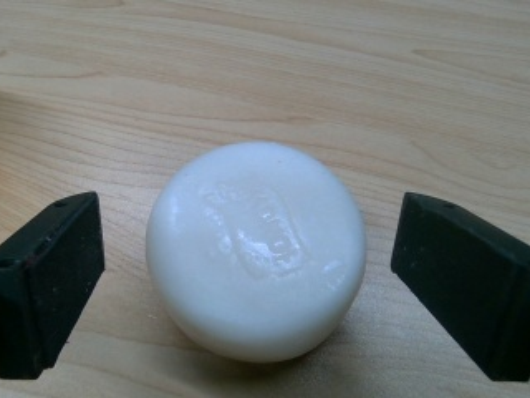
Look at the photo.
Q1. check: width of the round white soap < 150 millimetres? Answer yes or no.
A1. Yes

